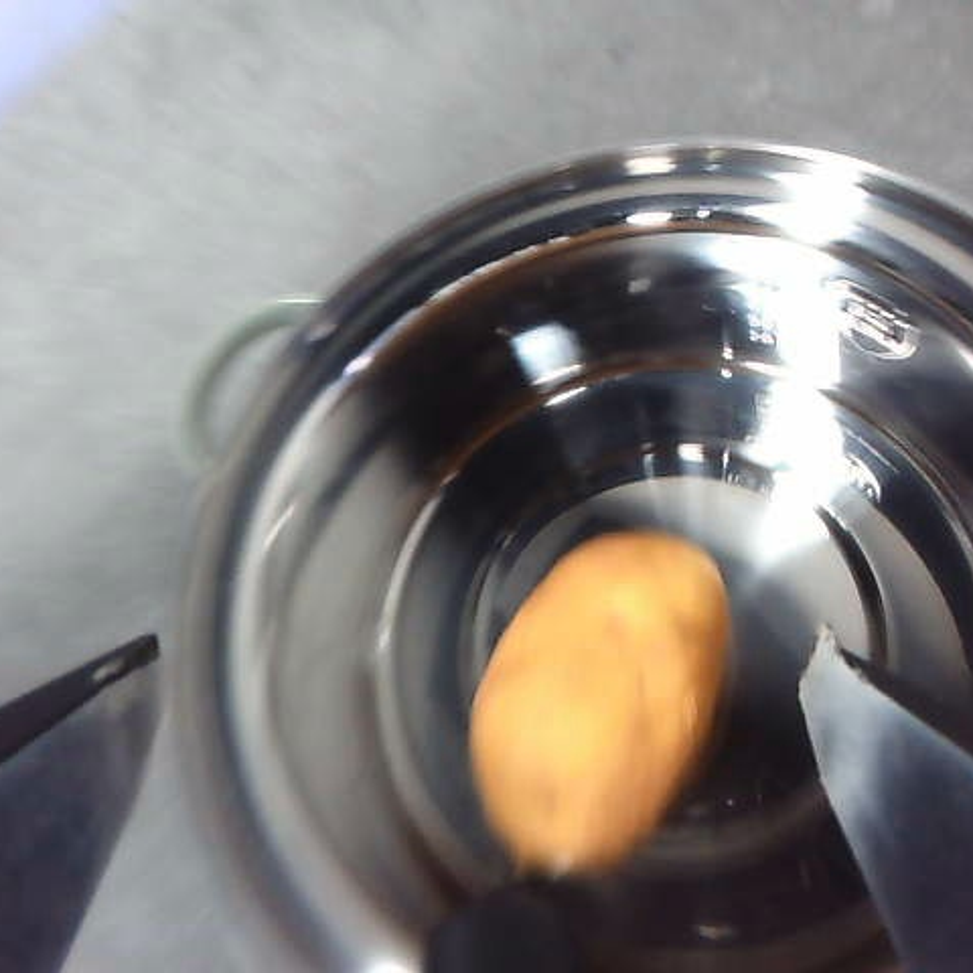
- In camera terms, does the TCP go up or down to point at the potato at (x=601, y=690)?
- Down
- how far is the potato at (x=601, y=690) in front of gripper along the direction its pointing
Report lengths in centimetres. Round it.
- 8 centimeters
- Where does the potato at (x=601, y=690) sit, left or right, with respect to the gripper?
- Right
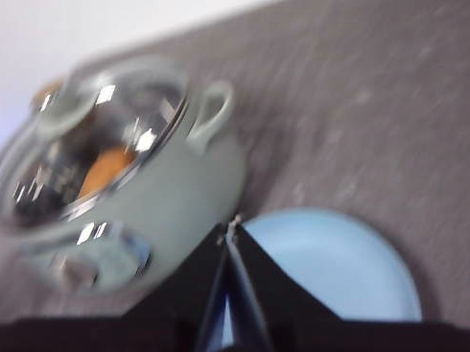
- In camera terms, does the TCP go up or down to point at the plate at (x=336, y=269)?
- Down
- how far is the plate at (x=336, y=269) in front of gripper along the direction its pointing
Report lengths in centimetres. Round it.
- 18 centimeters
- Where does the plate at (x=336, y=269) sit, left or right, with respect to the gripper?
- Right
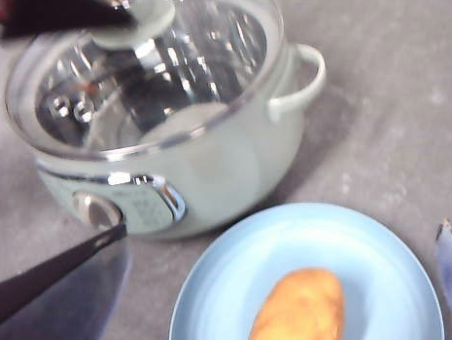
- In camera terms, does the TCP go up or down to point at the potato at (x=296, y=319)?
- Down
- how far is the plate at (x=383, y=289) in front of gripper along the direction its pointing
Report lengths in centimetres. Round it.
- 17 centimeters
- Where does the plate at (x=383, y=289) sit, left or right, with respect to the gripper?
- Right
